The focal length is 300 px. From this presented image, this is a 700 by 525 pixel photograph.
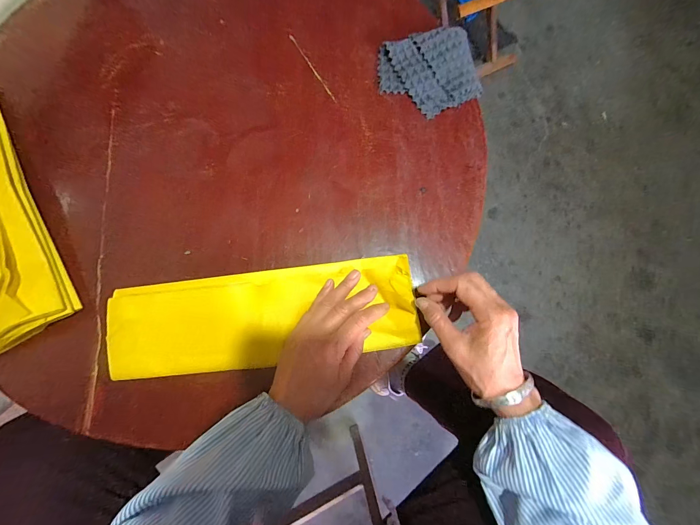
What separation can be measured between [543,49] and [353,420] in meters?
1.550

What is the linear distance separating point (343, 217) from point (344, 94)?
0.181 meters

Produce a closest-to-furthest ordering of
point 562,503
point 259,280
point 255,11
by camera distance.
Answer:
1. point 562,503
2. point 259,280
3. point 255,11

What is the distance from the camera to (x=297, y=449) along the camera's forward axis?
29.3 centimetres

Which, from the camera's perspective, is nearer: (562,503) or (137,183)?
(562,503)

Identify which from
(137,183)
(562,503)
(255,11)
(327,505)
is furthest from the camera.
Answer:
(327,505)

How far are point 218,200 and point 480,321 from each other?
0.348 metres

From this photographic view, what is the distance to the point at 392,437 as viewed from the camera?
816 mm

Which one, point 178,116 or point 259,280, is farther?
point 178,116

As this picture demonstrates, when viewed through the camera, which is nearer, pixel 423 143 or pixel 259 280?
pixel 259 280

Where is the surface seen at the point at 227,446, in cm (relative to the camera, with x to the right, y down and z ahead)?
(-11.5, 17.2, 28.6)

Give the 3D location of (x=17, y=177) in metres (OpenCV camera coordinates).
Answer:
(-0.422, -0.107, 0.387)

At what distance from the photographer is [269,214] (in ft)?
1.322

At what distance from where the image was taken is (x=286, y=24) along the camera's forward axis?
1.488 feet

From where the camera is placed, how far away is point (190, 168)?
1.354ft

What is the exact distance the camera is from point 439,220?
0.401 m

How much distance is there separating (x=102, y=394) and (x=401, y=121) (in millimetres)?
508

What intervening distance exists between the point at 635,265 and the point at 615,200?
220mm

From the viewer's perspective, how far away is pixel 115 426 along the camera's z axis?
353 mm

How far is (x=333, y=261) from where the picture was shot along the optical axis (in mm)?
386

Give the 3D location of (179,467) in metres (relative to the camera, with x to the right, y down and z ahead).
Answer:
(-0.154, 0.185, 0.275)

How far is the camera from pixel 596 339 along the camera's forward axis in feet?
2.834

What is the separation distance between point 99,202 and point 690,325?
145.7 centimetres
